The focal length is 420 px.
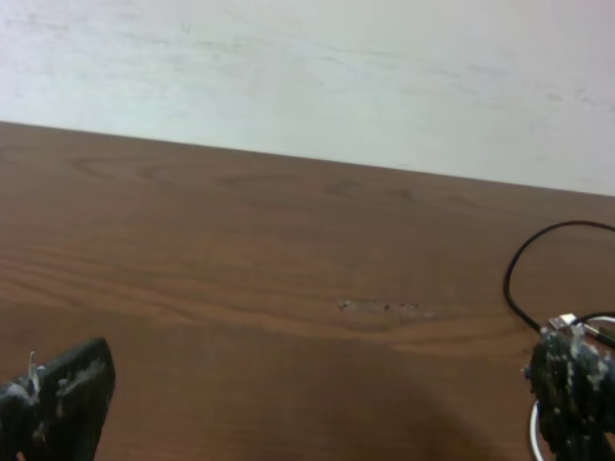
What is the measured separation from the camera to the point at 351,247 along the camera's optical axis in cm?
42.8

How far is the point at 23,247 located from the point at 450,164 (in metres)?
0.530

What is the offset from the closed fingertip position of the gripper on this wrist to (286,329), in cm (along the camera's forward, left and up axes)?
(23.0, 1.8, -4.3)

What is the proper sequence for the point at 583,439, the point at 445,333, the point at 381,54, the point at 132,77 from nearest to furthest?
1. the point at 583,439
2. the point at 445,333
3. the point at 381,54
4. the point at 132,77

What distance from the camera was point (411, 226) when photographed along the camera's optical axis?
1.558 feet

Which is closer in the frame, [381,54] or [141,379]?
[141,379]

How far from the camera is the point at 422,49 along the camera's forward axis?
1.726 ft

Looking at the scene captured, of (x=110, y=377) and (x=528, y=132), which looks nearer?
(x=110, y=377)

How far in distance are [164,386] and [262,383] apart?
63mm

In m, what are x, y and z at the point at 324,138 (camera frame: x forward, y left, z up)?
(0.596, -0.025, 0.131)

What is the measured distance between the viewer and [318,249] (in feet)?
1.378

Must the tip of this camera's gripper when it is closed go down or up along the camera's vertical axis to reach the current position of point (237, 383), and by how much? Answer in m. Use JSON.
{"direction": "down", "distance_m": 0.068}

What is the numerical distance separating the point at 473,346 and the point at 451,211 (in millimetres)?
226

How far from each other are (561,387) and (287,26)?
1.754 feet

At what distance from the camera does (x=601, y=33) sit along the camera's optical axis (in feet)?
1.659

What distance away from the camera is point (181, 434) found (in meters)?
0.247

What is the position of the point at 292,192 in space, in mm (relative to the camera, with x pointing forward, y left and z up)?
(517, 18, 47)

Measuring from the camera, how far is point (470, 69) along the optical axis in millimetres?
535

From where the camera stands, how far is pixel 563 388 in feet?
0.257

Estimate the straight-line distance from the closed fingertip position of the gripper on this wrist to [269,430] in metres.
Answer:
0.183

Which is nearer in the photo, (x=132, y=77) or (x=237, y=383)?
(x=237, y=383)

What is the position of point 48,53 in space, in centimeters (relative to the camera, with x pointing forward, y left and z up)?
(56.2, 35.1, 24.0)

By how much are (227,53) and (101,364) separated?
525mm

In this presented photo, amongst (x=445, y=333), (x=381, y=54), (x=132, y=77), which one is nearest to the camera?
(x=445, y=333)

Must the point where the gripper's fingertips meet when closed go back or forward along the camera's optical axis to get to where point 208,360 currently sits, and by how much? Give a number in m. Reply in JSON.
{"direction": "forward", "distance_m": 0.199}

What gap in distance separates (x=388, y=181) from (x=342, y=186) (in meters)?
0.071

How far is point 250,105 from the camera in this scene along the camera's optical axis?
22.79 inches
